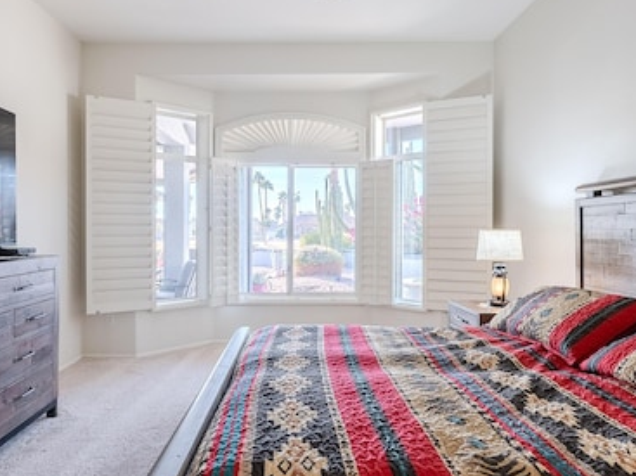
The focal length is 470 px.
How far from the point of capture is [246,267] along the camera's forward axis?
16.4ft

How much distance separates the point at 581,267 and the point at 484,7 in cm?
206

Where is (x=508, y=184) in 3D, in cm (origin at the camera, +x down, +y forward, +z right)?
(-45, 399, 157)

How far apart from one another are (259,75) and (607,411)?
3710 millimetres

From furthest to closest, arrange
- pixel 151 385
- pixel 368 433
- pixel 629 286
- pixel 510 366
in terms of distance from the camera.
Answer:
pixel 151 385, pixel 629 286, pixel 510 366, pixel 368 433

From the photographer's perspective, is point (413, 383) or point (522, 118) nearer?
point (413, 383)

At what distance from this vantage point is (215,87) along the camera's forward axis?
4.61 metres

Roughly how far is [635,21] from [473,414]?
2.31 meters

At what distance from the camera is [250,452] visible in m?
1.14

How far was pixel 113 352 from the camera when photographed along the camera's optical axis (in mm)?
4190

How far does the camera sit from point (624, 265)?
2529mm

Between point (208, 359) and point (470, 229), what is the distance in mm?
2552

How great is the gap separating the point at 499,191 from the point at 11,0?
3993mm

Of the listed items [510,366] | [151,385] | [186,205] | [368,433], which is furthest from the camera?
[186,205]

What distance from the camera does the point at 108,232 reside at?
4.05 m

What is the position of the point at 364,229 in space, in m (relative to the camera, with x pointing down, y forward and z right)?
(-0.09, 4.78, 0.46)

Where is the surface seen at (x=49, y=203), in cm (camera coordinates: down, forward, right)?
(-28, 366, -213)

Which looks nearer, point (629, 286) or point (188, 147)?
point (629, 286)

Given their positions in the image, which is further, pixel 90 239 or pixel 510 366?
pixel 90 239

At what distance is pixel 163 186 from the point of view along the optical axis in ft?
14.9

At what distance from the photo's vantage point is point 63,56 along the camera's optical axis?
152 inches

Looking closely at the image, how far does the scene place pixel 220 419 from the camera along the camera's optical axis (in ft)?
4.51

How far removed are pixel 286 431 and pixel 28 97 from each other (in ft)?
11.0
